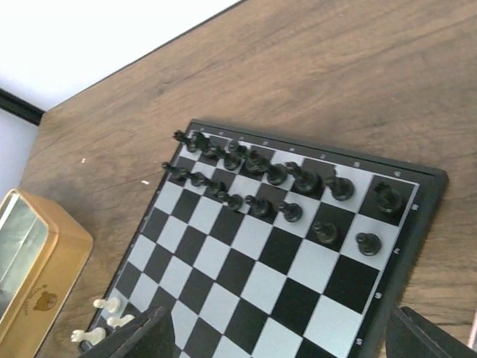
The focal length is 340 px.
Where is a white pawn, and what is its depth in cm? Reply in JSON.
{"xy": [112, 305], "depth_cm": 33.9}
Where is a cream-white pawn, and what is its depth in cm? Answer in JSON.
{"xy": [113, 322], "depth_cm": 31.2}
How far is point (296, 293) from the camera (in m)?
0.25
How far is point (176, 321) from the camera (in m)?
0.30
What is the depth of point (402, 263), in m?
0.22
